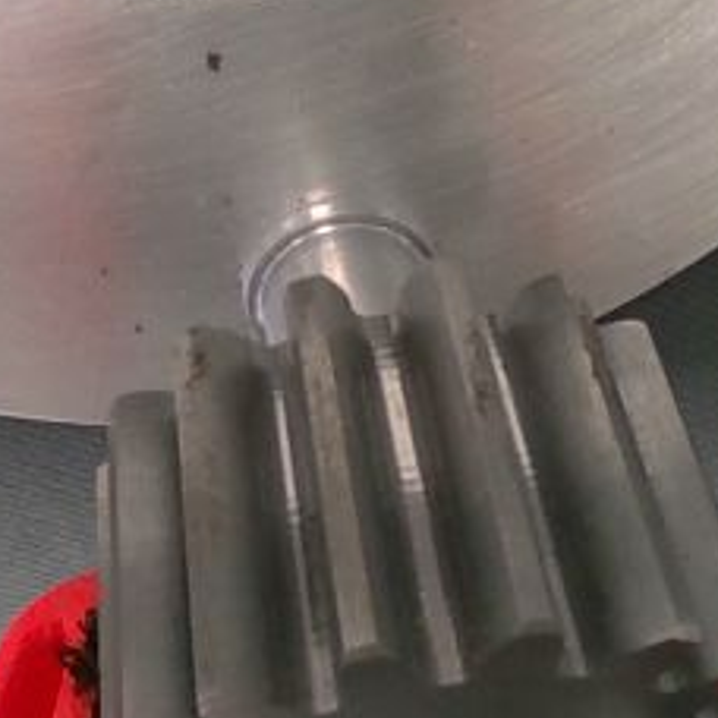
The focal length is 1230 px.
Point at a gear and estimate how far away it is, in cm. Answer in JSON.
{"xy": [426, 599], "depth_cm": 6.7}
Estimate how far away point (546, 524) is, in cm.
7.0
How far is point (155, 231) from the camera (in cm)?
10.0
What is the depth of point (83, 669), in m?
0.08
